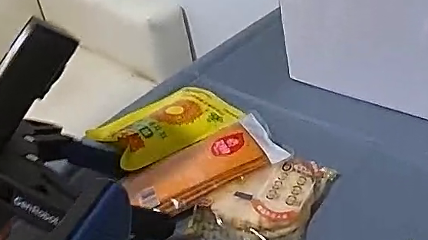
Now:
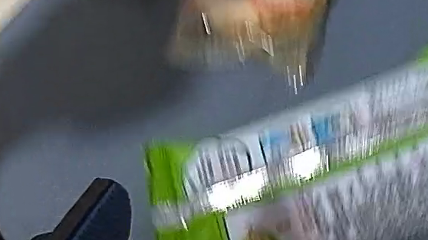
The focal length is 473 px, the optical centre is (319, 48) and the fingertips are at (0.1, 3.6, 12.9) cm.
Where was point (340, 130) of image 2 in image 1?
out of view
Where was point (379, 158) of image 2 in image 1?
out of view
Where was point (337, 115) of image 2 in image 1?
out of view
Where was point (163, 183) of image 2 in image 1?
out of view
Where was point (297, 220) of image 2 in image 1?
out of view
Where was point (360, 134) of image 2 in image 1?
out of view
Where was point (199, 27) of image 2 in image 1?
[212, 224]
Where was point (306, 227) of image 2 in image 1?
out of view
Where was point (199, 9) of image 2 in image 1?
[213, 211]
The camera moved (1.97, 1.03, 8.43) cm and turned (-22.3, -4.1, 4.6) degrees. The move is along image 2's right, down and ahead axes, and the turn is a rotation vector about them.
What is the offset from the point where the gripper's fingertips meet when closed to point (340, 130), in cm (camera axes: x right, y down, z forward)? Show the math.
In image 1: out of view, so can't triangulate
Estimated depth: about 18.5 cm
Right of the camera = (x - centre x) * depth / focal length = (340 - 319) * 18.5 / 473 = 0.8 cm
Down from the camera = (y - centre y) * depth / focal length = (130 - 48) * 18.5 / 473 = 3.2 cm
From the fingertips = (right, down, depth) - fingertips = (0.8, 3.2, 18.5) - (0.1, 3.6, 12.9) = (0.7, -0.4, 5.6) cm
Between the fingers? no
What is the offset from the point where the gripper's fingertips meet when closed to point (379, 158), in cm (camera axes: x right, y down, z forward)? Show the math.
In image 1: out of view, so can't triangulate
Estimated depth: about 17.5 cm
Right of the camera: about 2.3 cm
Down from the camera: about 4.2 cm
From the fingertips = (right, down, depth) - fingertips = (2.3, 4.2, 17.5) - (0.1, 3.6, 12.9) = (2.2, 0.6, 4.6) cm
Between the fingers? no
